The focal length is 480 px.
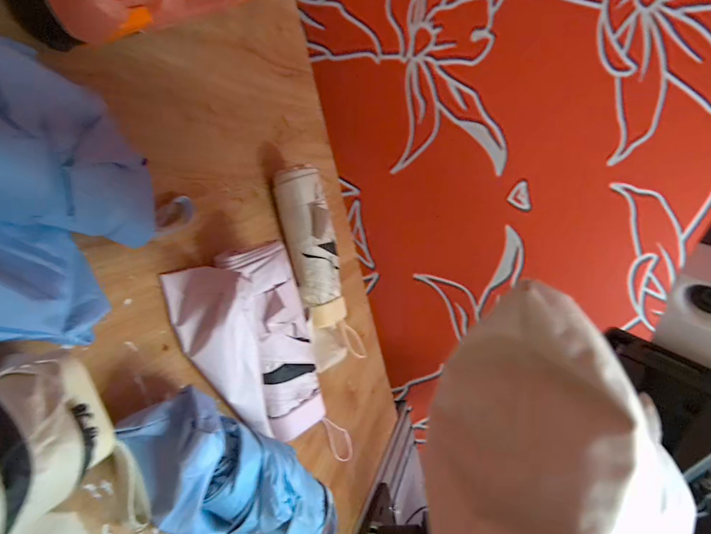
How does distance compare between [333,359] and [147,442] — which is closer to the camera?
[147,442]

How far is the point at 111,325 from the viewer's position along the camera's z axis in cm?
29.5

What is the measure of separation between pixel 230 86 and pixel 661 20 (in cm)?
48.9

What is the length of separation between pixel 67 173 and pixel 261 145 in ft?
0.807

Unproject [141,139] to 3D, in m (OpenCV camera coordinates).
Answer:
(-0.146, -0.079, 0.343)

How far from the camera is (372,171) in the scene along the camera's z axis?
0.713 metres

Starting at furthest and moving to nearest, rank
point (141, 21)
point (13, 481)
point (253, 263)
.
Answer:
1. point (253, 263)
2. point (141, 21)
3. point (13, 481)

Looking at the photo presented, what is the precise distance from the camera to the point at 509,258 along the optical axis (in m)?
0.677

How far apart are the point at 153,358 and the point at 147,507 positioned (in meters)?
0.093

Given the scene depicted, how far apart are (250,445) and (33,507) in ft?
0.381

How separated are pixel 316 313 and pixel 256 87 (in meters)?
0.215

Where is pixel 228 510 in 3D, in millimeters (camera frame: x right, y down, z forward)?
(-70, 127, 259)

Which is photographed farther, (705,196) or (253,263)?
(705,196)

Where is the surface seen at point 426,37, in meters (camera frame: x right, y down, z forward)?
(0.093, -0.275, 0.659)

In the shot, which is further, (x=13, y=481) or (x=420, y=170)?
(x=420, y=170)

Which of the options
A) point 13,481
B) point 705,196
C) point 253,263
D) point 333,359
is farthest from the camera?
point 705,196

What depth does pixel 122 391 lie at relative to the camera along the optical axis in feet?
0.934

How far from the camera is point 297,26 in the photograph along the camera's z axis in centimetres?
59.2

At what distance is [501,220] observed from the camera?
67.2 centimetres

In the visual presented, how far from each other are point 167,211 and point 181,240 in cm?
2.1

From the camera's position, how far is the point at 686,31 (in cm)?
56.8

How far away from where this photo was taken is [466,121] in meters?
0.663

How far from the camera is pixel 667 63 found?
0.579 meters
